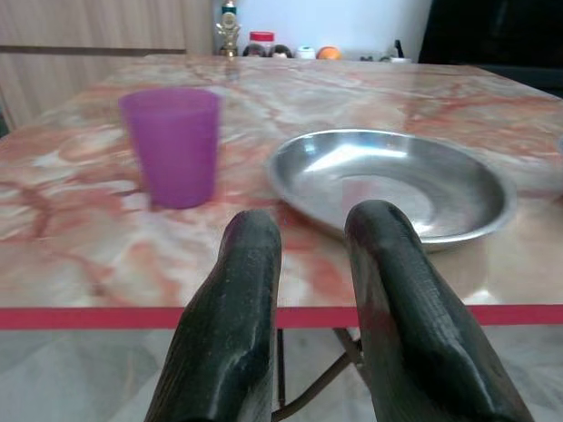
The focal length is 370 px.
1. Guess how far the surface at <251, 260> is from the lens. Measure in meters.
Roughly 0.075 meters.
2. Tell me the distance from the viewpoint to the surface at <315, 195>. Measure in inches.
Roughly 12.5 inches.
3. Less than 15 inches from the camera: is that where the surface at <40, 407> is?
No.
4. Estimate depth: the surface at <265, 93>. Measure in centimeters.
Roughly 63.4 centimeters.
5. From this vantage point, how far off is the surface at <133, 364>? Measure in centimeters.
Roughly 99.5 centimeters.
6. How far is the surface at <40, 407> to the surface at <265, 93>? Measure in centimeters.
Roughly 91.0 centimeters.
